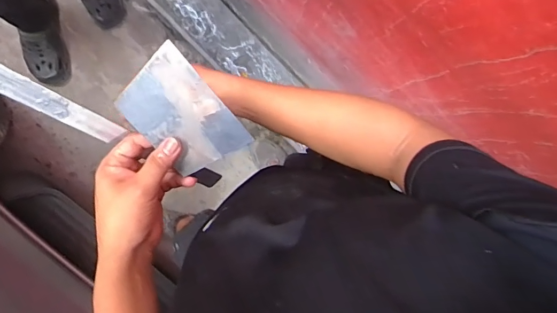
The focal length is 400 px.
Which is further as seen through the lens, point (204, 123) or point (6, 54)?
point (6, 54)

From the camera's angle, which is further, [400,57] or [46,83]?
[46,83]

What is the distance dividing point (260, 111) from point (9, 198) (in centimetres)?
85.8

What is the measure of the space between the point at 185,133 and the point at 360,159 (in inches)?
7.68

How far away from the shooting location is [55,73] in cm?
125.9

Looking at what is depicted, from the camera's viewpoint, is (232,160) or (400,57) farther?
(232,160)

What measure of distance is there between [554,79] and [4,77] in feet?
1.710

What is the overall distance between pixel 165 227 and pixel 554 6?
118.5 cm

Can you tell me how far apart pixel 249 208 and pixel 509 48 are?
0.332 meters

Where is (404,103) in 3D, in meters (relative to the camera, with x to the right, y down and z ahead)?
(0.262, -0.109, 0.822)

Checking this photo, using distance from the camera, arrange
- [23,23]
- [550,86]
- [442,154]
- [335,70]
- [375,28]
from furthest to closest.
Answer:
1. [23,23]
2. [335,70]
3. [375,28]
4. [550,86]
5. [442,154]

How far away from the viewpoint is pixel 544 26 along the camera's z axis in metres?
0.368

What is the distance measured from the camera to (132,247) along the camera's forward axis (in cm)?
37.4

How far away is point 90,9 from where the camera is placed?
125.1cm

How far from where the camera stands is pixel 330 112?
0.446 meters

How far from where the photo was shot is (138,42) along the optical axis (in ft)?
4.374

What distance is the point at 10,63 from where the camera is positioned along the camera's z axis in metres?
1.225

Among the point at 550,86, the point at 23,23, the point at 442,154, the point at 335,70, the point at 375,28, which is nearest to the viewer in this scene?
the point at 442,154

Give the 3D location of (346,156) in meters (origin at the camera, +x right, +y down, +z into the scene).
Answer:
(0.079, 0.000, 0.459)

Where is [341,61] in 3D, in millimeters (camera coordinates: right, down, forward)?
(152, -229, 952)

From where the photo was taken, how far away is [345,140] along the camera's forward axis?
447mm

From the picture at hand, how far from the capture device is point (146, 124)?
387 millimetres

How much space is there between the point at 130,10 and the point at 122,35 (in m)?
0.085
